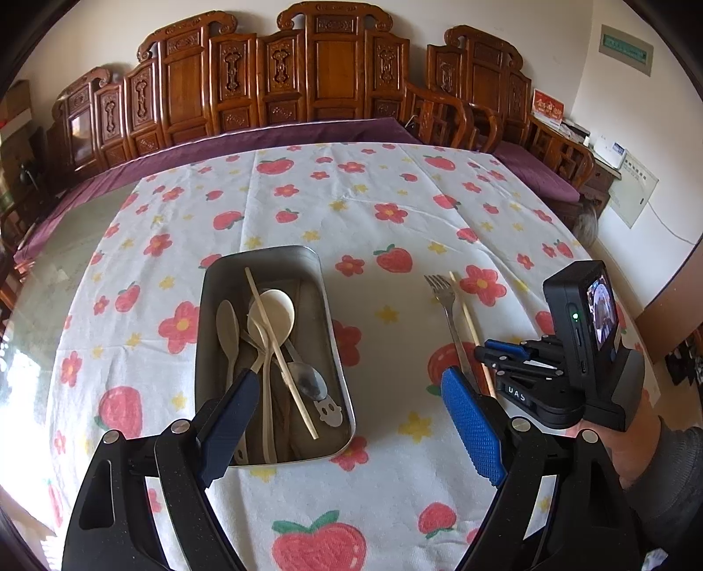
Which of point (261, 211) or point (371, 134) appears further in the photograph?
point (371, 134)

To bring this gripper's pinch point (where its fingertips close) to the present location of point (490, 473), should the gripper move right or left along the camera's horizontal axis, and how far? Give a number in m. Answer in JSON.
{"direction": "right", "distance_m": 0.046}

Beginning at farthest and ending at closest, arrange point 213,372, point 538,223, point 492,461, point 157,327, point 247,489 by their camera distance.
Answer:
point 538,223, point 157,327, point 213,372, point 247,489, point 492,461

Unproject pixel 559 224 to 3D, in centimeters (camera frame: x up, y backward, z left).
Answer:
(17.2, -47.0, -48.3)

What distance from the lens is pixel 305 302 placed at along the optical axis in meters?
0.30

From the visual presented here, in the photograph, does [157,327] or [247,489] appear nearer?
[247,489]

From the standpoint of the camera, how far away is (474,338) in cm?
28.2

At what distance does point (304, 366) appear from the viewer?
0.761 ft

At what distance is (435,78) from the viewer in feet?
3.11

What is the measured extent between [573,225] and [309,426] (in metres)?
1.52

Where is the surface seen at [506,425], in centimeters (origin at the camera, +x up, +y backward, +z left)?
(-4.3, -7.4, -5.3)

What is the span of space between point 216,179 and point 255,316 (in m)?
0.38

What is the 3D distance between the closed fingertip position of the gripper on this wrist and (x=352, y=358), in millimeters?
136

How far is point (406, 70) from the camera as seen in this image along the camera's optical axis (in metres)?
0.92

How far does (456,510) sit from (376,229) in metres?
0.37

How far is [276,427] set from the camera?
0.709ft

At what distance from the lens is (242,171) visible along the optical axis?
1.601 feet

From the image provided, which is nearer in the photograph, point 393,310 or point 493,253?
point 393,310

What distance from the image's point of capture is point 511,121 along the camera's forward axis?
3.587ft

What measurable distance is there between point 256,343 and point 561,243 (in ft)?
1.90

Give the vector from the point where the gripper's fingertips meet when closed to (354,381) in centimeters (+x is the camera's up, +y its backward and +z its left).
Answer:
(-4.4, -11.9, -0.3)

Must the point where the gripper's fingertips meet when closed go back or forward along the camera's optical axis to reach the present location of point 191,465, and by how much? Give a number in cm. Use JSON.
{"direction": "back", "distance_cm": 7.3}

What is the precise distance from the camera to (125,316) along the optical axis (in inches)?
10.53

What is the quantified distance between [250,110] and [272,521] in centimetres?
134.5

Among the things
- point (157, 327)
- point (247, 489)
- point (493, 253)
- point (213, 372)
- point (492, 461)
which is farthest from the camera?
point (493, 253)

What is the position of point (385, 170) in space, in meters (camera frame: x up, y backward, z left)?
(0.263, -0.507, -0.071)

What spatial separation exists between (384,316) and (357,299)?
0.04m
